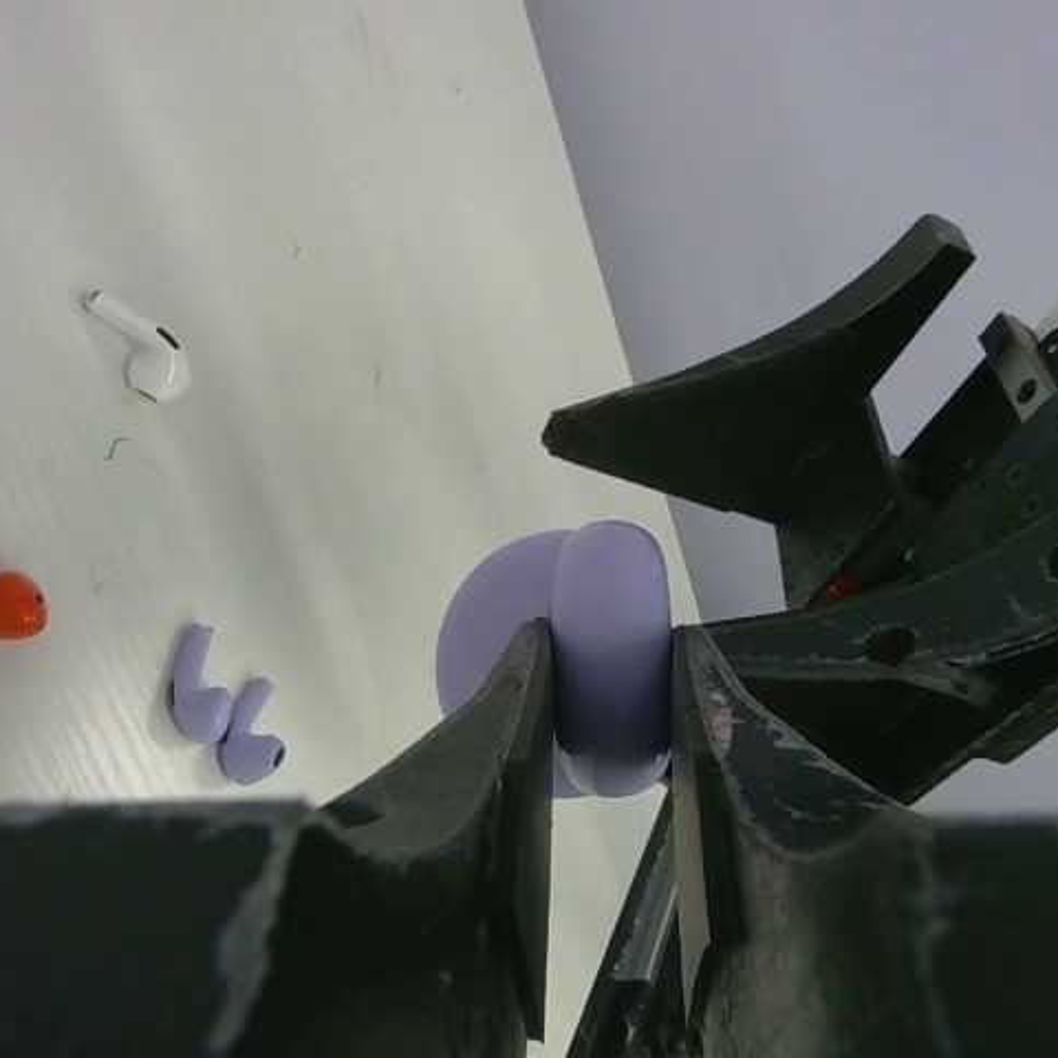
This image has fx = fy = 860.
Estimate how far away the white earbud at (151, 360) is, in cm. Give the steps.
Physical span: about 3.0 cm
Edges: (116, 297), (172, 397)
Apparent span = sqrt((172 - 116)^2 + (397 - 297)^2) = 115 px
Depth = focal length * physical span / apparent span = 860 * 3.0 / 115 = 22.4 cm
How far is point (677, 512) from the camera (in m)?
0.798
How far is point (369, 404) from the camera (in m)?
0.345
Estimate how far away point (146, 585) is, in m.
0.229
